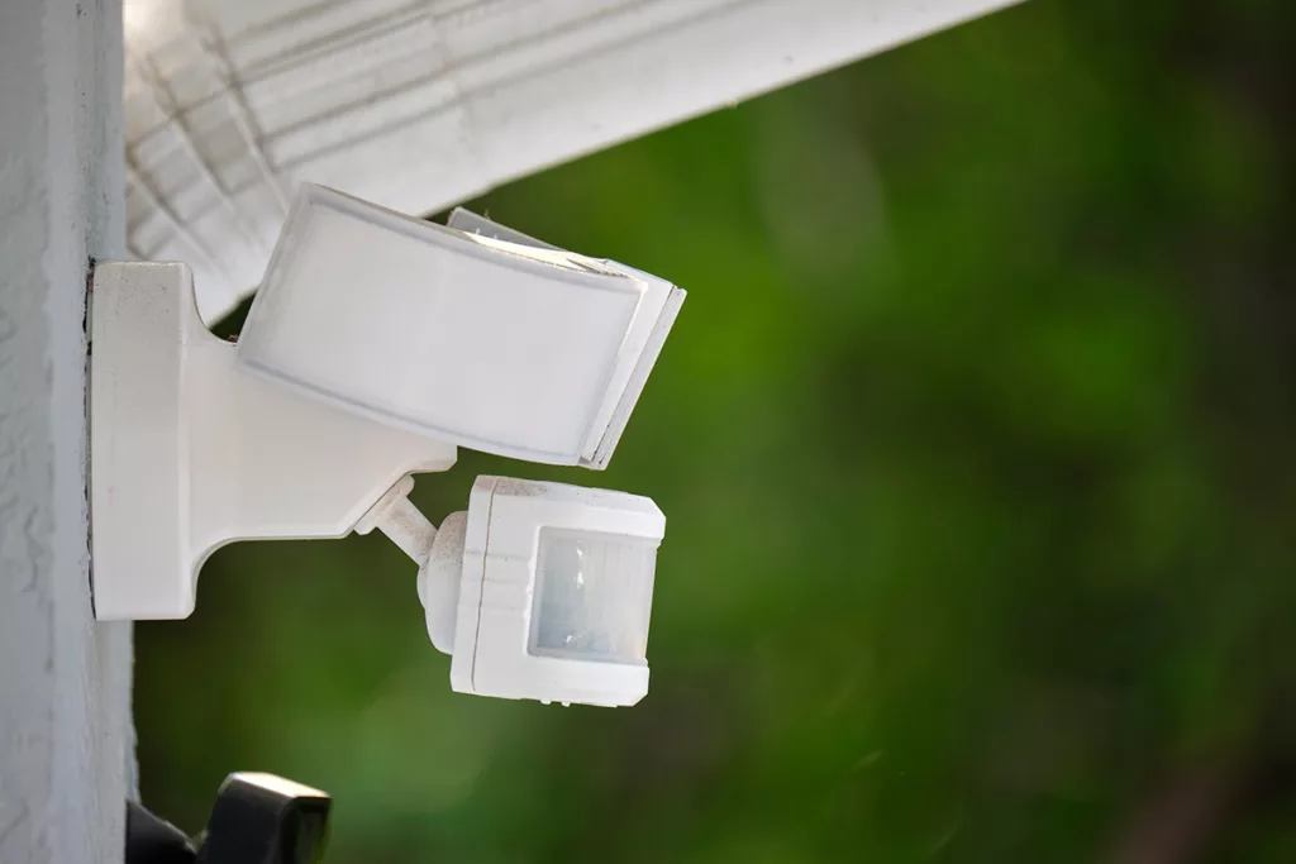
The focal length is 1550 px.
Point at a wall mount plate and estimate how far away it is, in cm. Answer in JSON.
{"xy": [209, 448], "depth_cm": 52.2}
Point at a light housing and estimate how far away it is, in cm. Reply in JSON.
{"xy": [456, 328], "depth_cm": 47.7}
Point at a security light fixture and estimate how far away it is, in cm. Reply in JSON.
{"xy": [381, 419], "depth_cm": 48.8}
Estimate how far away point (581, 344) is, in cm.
48.6
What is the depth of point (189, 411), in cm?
51.4
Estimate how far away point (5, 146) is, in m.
0.479
